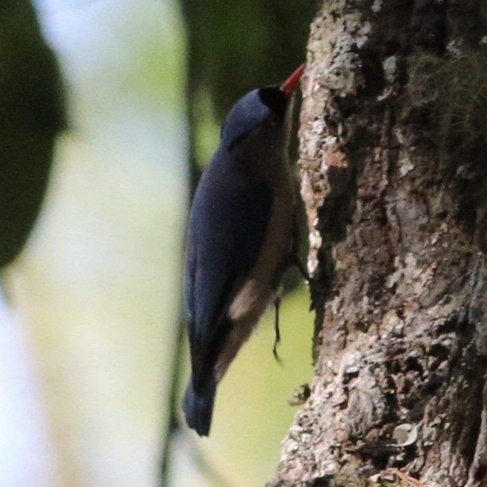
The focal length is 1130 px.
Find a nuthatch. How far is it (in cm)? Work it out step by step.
Location: (239, 238)
Endpoints: (198, 430), (300, 69)
Span in pixels = √((300 − 198)² + (430 − 69)²) = 375 px
True span ≈ 12.3 cm
Depth = focal length × true span ÷ span in pixels = 1130 × 12.3 ÷ 375 = 37.1 cm
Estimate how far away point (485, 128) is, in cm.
30.1
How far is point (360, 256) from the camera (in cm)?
31.7
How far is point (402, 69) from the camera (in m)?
0.31
